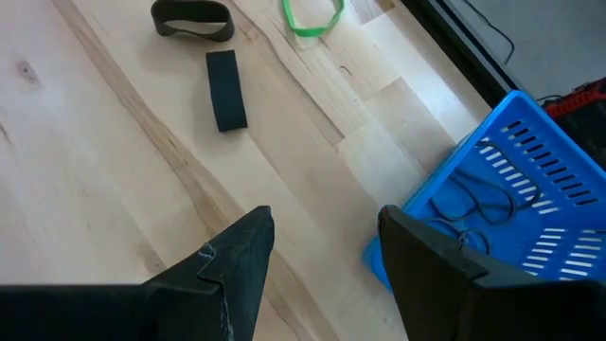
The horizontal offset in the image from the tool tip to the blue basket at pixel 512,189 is 15.1 cm right.
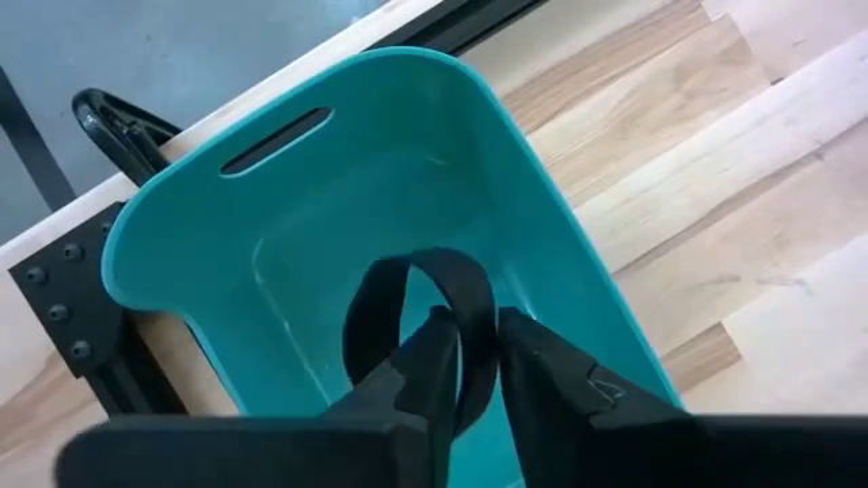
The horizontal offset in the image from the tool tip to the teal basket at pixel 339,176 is 5.8 cm left.
